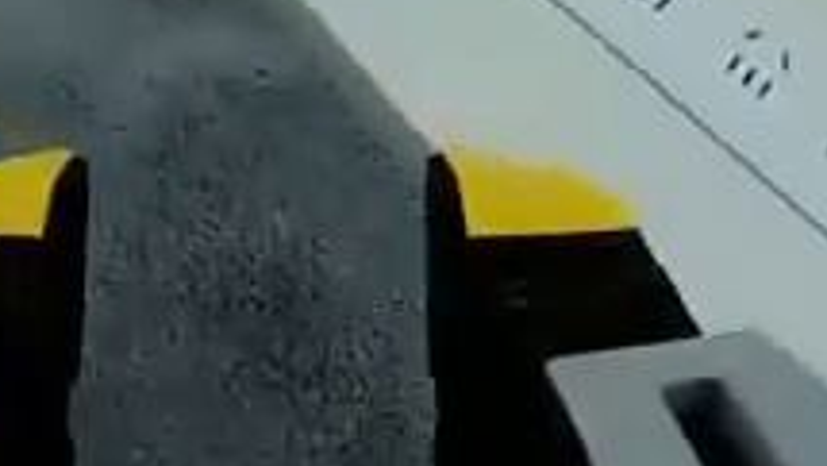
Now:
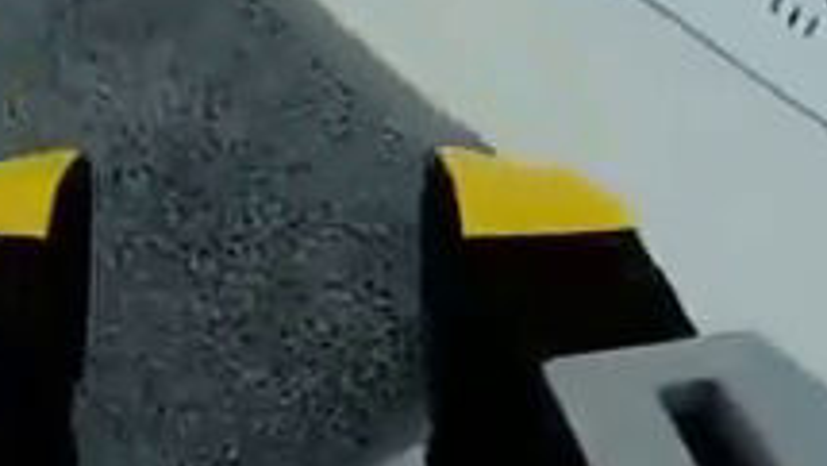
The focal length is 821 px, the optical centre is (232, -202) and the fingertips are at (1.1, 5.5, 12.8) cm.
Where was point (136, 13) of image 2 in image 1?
[245, 141]
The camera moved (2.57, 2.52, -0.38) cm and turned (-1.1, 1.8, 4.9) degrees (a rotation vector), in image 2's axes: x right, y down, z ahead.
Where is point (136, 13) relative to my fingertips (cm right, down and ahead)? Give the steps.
Same point in image 1: (245, 141)
Lens distortion: noticeable, but triangulation still works here
Without the rotation = (245, 141) rotated by (1.1, -1.8, -4.9) degrees = (248, 121)
Shift in x = 248 - 136 = 112 px
Pixels from centre = 248 - 232 = 16 px
Depth = (focal length × move right - pixels from centre × move ahead) / shift = (821 × 2.57 - 16 × (-0.38)) / 112 = (2109.97 - (-6.08)) / 112 = 2116.05 / 112 = 18.9 cm
Right of the camera ≈ -2.3 cm
Down from the camera ≈ 5.1 cm
From the fingertips = (right, down, depth) - fingertips = (-2.3, 5.1, 18.9) - (1.1, 5.5, 12.8) = (-3.4, -0.4, 6.1) cm
Between the fingers? no
